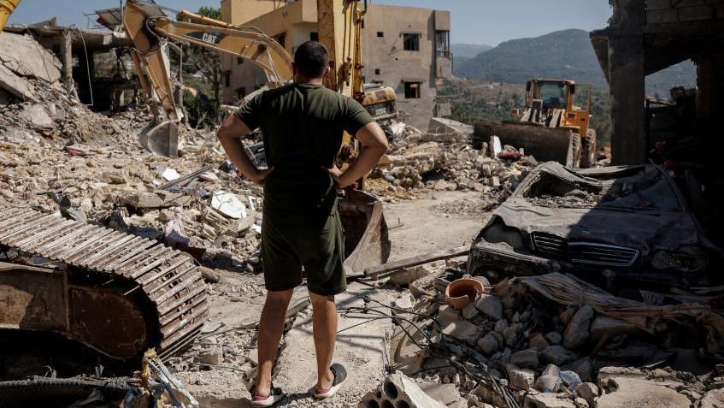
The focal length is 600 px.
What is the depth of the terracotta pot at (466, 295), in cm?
514.5
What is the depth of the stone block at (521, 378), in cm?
404.1
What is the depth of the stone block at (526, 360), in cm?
429.3
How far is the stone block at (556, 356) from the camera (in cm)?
432.0
